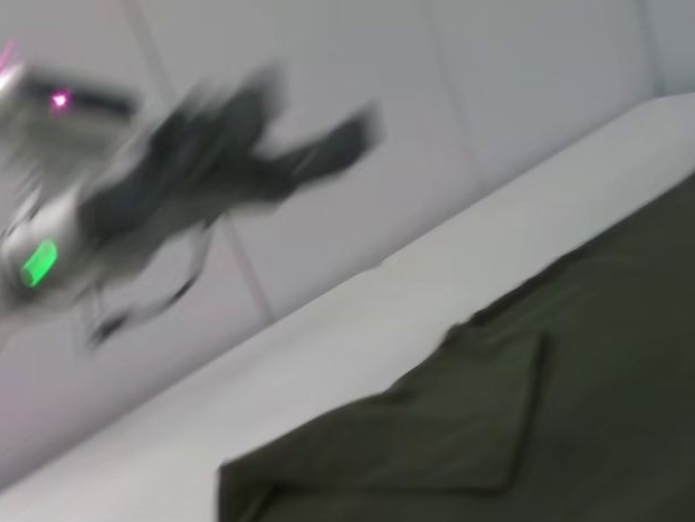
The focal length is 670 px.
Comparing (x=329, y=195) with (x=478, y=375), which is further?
(x=329, y=195)

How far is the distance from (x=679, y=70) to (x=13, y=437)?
43.66 inches

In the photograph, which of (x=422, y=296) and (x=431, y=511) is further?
(x=422, y=296)

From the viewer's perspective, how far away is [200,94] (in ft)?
2.687

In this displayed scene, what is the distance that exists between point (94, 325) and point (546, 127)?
741 mm

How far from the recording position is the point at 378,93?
94.1 centimetres

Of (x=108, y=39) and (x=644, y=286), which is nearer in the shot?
(x=644, y=286)

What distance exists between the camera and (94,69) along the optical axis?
0.761m

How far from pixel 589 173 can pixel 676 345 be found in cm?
49.4

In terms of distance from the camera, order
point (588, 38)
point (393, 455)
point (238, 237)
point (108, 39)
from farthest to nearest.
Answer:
point (588, 38) → point (238, 237) → point (108, 39) → point (393, 455)

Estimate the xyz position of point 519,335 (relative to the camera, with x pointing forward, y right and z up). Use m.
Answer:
(0.583, 0.148, -0.065)

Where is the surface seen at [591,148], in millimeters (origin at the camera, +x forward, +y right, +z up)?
(1045, 375, 173)

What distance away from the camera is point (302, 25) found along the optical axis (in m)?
0.867

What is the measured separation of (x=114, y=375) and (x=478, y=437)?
52.1cm

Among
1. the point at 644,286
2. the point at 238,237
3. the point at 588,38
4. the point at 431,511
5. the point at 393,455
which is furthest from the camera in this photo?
the point at 588,38

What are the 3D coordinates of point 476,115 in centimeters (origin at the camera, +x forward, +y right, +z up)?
(102.7, 19.5, 22.0)

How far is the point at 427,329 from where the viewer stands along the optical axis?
2.265ft

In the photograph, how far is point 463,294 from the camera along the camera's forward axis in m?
0.733

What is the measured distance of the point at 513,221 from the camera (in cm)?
88.0

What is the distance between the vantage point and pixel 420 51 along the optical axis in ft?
3.158

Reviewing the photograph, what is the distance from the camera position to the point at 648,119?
1.060m

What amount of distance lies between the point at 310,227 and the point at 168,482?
0.406 m

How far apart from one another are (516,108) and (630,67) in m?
0.240
